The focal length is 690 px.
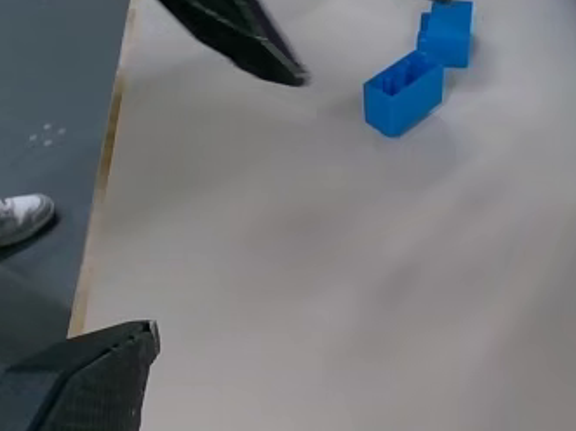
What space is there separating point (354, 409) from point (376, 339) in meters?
0.026

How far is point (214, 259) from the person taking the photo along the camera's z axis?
9.93 inches

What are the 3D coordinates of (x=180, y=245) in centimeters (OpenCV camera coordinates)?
(-3.9, 1.2, 25.8)

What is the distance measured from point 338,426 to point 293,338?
36 millimetres

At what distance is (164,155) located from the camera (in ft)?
0.959

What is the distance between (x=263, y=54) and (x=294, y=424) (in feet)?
0.390

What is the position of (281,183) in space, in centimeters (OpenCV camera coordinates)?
(-0.2, -1.2, 27.5)

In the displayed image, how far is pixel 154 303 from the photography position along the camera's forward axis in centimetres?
24.1

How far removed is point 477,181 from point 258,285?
0.307ft

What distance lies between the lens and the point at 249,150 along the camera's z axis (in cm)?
29.0

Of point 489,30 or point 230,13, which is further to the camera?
point 489,30

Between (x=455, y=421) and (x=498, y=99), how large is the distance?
154mm

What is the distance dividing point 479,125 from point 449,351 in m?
0.112

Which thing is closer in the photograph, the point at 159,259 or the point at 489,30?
the point at 159,259

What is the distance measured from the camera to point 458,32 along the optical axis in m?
0.301

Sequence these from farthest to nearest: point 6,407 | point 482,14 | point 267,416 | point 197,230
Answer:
point 482,14
point 197,230
point 267,416
point 6,407

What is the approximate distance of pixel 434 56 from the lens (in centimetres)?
30.7

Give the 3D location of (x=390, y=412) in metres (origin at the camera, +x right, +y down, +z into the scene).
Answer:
(0.031, 0.059, 0.199)

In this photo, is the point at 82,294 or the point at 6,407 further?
the point at 82,294

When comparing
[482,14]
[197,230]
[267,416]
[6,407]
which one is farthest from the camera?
[482,14]

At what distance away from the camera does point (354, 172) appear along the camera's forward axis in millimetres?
274

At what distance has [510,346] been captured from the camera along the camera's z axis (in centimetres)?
20.8

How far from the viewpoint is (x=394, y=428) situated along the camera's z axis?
0.641 feet
